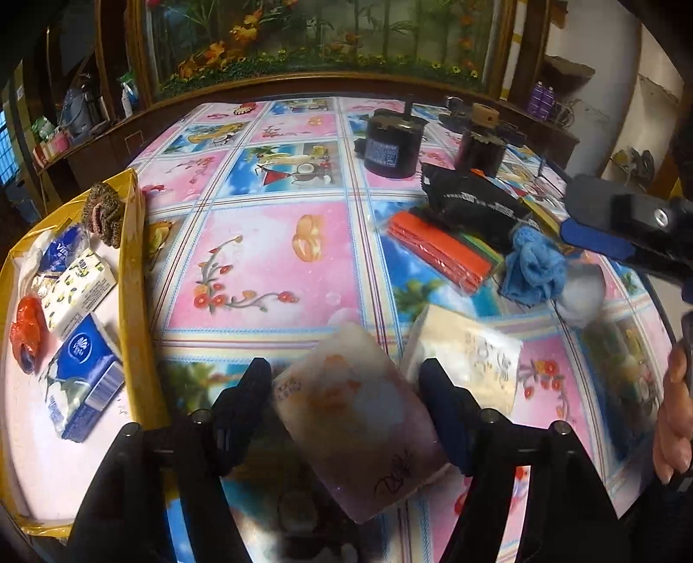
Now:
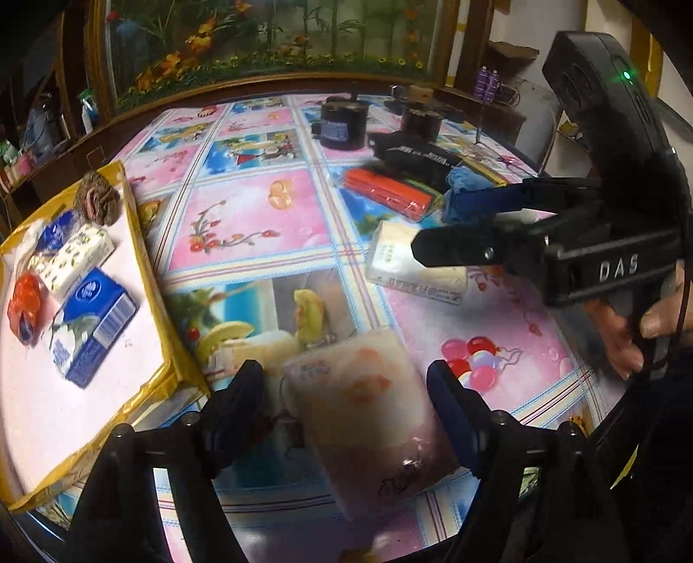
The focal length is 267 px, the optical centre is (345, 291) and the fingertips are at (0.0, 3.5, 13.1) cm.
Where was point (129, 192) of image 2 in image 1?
[137, 211]
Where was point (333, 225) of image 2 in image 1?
[367, 293]
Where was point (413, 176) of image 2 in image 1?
[472, 231]
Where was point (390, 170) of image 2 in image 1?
[445, 222]
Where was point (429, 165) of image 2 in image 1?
[493, 217]
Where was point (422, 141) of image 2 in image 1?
[485, 179]
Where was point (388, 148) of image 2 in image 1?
[447, 193]
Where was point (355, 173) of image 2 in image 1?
[403, 218]
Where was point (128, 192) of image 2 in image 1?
[136, 210]
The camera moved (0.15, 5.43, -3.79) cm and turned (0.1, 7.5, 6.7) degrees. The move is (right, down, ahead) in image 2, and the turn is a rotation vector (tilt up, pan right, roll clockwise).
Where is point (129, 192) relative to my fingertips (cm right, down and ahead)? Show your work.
In image 1: (137, 211)
Lens distortion: too large to triangulate
Estimated depth ≈ 18.9 cm
Right of the camera ≈ -21.9 cm
Down from the camera ≈ -10.0 cm
Offset = (right, down, depth) - fingertips = (-21.9, -10.0, 18.9) - (0.0, 3.5, 13.1) = (-21.9, -13.5, 5.8) cm
Would closing now pinch that exact spot? no
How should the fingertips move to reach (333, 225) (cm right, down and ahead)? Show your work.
In image 1: (367, 293)
Lens distortion: small
Without the rotation = (367, 293) rotated by (-0.1, -7.5, -6.7) degrees = (332, 293)
Parallax in y = 293 - 225 = 68 px
Pixels from centre = 293 - 291 = 2 px
Depth = (focal length × move down - pixels from centre × move ahead) / parallax = (267 × 5.43 - 2 × (-3.79)) / 68 = (1449.81 - (-7.58)) / 68 = 1457.39 / 68 = 21.4 cm
Right of the camera = (x - centre x) × depth / focal length = (333 - 345) × 21.4 / 267 = -1.0 cm
Down from the camera = (y - centre y) × depth / focal length = (225 - 291) × 21.4 / 267 = -5.3 cm
Offset = (right, down, depth) - fingertips = (-1.0, -5.3, 21.4) - (0.0, 3.5, 13.1) = (-1.0, -8.8, 8.3) cm
Would closing now pinch that exact spot? no
